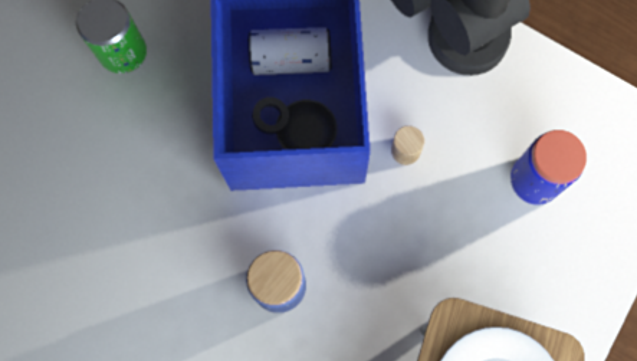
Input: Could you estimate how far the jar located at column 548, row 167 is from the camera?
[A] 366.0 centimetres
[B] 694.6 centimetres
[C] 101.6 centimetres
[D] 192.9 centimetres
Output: [C]
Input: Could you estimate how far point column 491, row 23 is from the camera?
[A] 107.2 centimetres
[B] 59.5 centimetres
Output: [A]
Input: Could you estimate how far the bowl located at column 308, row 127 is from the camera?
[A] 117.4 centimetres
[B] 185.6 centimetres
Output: [A]
